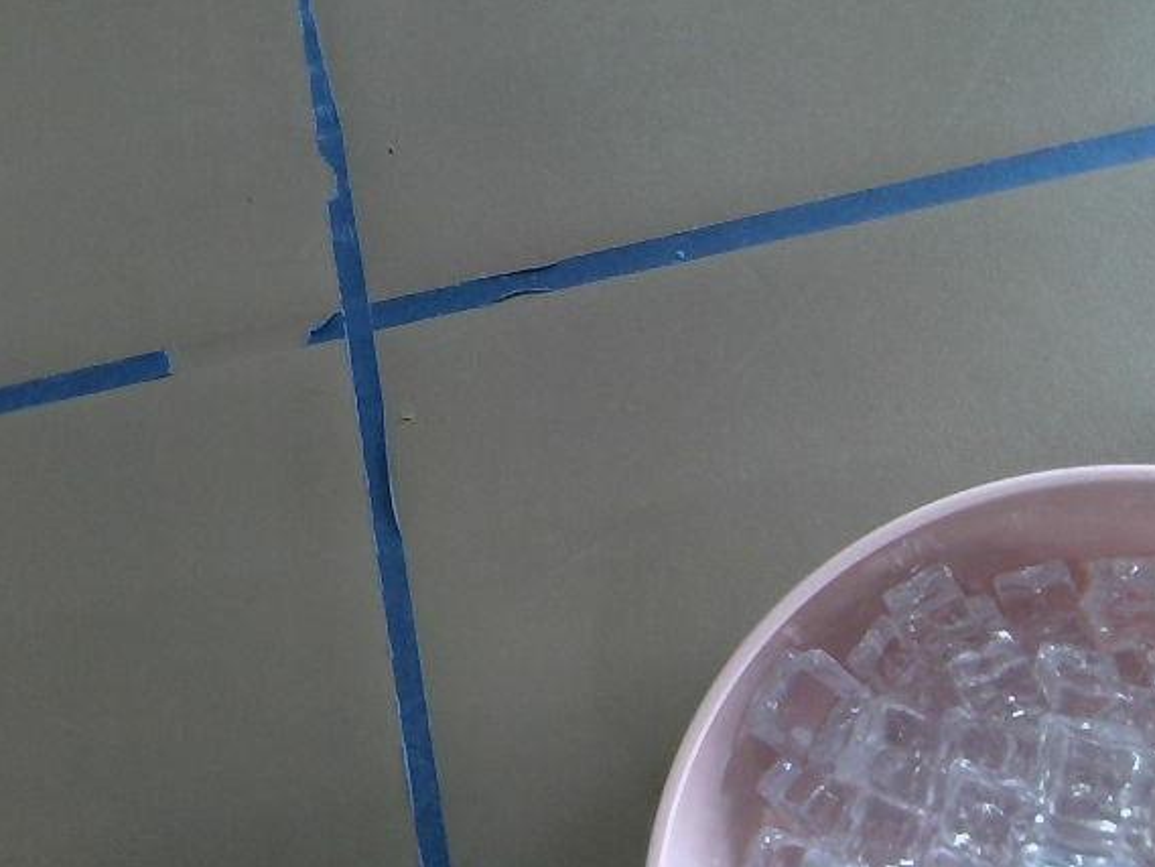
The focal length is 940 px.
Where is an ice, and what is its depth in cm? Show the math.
Location: (812, 699)
Edges: (777, 751), (839, 665)
Size in the image = sqrt((839 - 777)**2 + (751 - 665)**2) = 106 px
Physical size ~ 2.9 cm
Depth = focal length * physical size / size in the image = 940 * 2.9 / 106 = 25.7 cm
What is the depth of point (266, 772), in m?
0.318
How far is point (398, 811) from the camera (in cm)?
30.9
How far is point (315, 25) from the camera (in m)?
0.346
